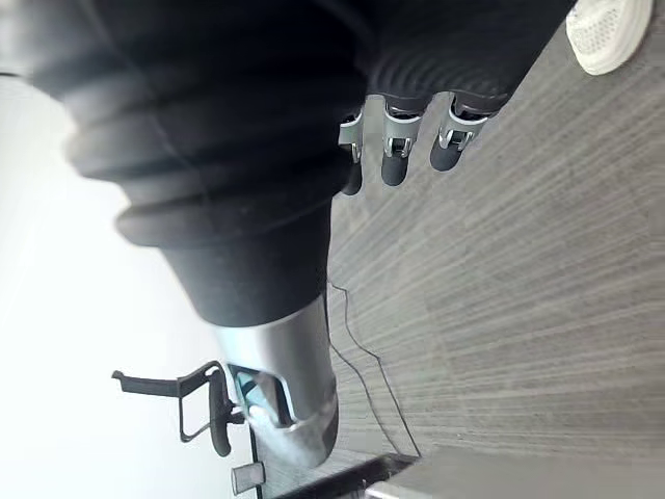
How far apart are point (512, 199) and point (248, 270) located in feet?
2.331

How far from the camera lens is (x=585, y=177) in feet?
1.722

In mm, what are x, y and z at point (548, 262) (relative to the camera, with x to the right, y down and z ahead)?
(415, -1, 585)

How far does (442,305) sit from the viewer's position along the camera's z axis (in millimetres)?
817

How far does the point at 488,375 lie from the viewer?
0.709 metres

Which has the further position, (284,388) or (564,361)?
(564,361)

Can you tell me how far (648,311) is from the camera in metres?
0.462

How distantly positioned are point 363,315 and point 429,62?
1.112 meters

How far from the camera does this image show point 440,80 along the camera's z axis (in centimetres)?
8.3

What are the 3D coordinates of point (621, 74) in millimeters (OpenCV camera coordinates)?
(456, -288, 471)

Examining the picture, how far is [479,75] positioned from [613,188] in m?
0.586

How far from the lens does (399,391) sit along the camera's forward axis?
3.247ft

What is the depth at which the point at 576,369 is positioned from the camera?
553mm

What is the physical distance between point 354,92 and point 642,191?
61.6cm

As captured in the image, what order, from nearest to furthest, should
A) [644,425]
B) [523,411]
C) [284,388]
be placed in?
[284,388] < [644,425] < [523,411]

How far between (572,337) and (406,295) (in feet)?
1.397

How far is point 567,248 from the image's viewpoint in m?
0.555

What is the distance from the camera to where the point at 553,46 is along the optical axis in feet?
1.830

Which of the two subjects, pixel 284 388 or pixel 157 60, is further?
pixel 284 388

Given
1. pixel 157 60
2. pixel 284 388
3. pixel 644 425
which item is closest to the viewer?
pixel 157 60

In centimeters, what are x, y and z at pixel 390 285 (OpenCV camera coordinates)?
(21.2, 7.2, 100.3)

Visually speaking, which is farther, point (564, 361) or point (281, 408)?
point (564, 361)

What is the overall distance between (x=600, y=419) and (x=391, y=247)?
2.005 feet
